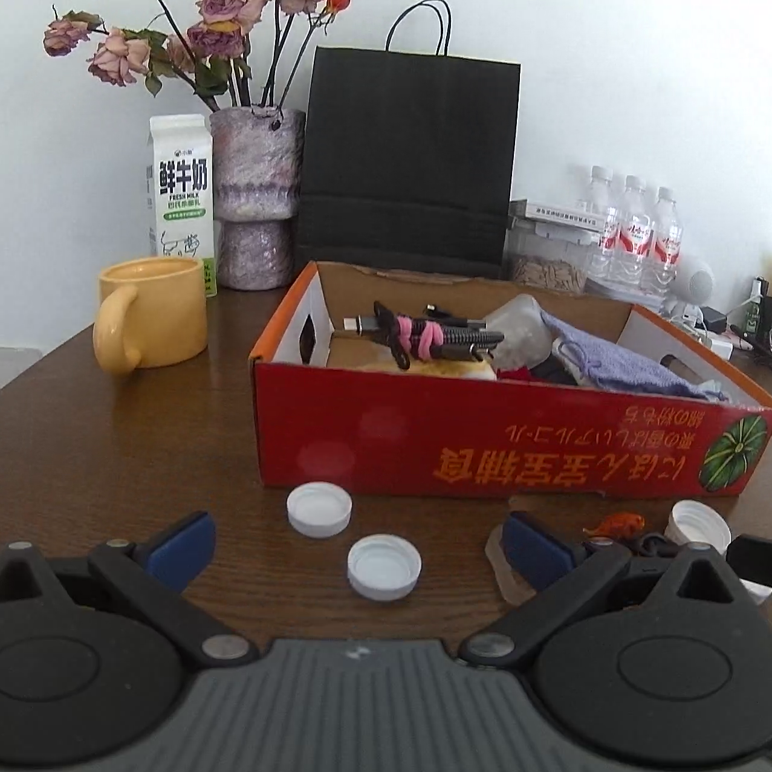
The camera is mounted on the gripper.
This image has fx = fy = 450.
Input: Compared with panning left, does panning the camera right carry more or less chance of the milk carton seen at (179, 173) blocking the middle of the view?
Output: less
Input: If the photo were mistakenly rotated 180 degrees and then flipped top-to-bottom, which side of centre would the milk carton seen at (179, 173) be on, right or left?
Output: right
